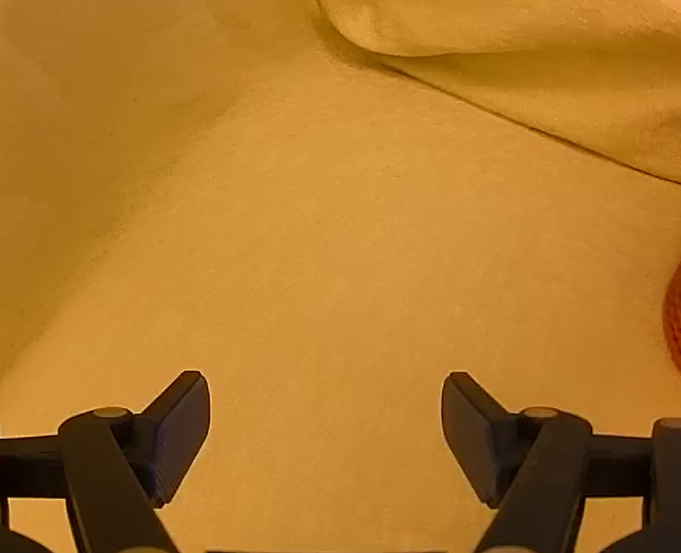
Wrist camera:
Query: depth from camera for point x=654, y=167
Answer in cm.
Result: I'd say 45.1 cm.
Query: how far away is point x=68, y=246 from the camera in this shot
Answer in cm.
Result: Looks like 39.5 cm.
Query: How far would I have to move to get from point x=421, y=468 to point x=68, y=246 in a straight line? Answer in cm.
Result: I get 26.6 cm.
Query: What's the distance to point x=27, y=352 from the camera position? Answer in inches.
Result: Point x=27, y=352 sits about 14.1 in away.
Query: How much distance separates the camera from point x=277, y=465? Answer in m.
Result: About 0.321 m.
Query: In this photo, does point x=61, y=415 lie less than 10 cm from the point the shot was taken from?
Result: Nope.
